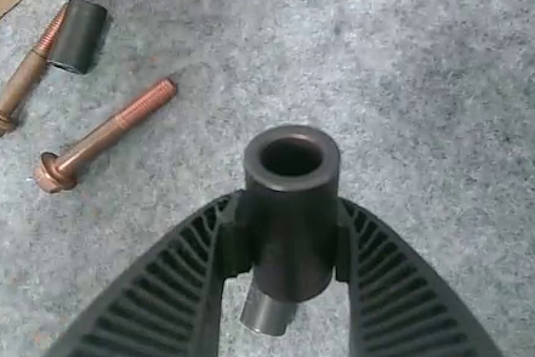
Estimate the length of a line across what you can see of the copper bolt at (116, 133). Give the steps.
Physical span ≈ 6.6 cm
Endpoints: (38, 182), (167, 102)
Span in the image = sqrt((167 - 38)^2 + (182 - 102)^2) = 152 px
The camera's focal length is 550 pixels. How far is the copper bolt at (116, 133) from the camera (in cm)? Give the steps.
Depth = focal length * physical span / span in the image = 550 * 6.6 / 152 = 23.9 cm
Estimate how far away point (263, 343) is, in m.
0.214
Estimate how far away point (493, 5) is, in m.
0.216
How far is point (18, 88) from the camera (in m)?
0.269
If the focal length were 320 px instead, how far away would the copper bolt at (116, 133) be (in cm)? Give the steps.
Depth = focal length * physical span / span in the image = 320 * 6.6 / 152 = 13.9 cm
